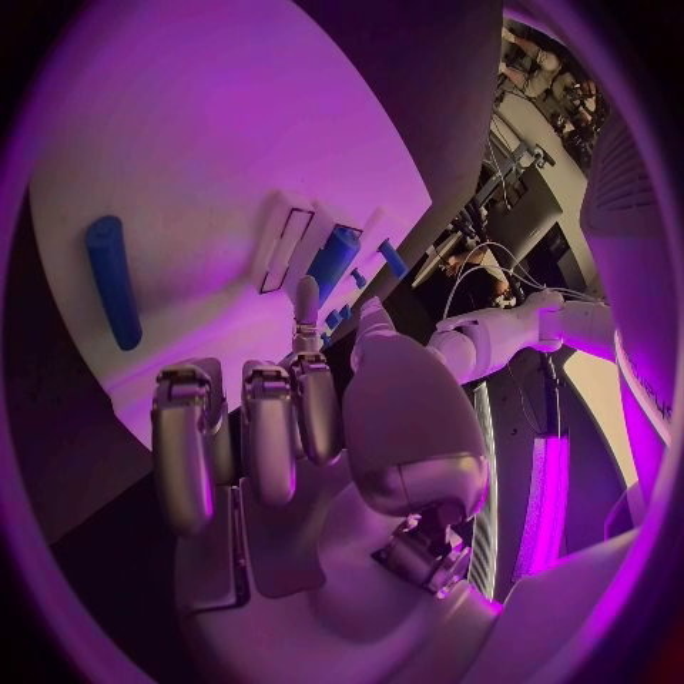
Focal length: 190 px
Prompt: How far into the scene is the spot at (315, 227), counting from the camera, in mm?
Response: 109 mm

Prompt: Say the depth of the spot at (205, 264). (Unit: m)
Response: 0.086 m

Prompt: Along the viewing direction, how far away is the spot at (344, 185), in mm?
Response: 117 mm

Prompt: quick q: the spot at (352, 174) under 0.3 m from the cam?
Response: Yep

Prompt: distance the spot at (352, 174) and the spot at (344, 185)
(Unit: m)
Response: 0.009 m

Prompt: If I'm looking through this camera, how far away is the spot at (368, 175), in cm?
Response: 12.5 cm

